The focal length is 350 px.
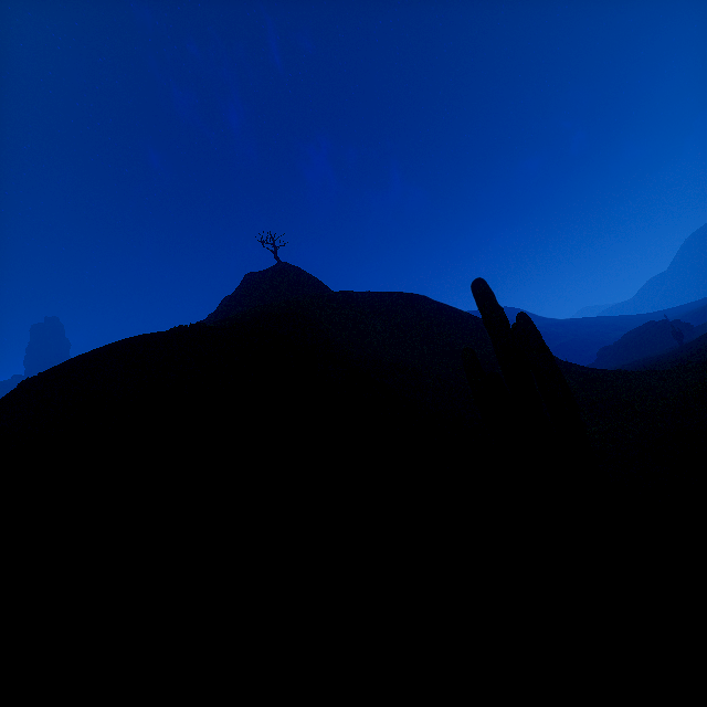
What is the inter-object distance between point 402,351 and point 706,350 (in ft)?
71.1

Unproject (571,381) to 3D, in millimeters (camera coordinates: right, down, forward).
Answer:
(11784, 1522, 19094)

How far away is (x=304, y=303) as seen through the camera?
20641 millimetres

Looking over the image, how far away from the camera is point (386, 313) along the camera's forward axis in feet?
82.8

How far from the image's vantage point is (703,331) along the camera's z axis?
6212cm

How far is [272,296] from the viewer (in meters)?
28.7

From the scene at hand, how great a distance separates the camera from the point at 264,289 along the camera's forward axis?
3109 cm

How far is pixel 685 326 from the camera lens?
62.0 metres

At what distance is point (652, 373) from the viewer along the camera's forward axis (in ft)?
60.4

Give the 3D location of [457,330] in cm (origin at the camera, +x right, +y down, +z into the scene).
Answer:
(730, -158, 2472)

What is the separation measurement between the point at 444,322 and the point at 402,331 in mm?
3319

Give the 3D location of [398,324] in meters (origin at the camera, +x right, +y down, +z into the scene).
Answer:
(3.13, -2.05, 24.77)

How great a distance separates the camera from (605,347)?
69.6 metres

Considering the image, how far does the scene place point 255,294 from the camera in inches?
1208

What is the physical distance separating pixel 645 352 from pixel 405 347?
59.7m
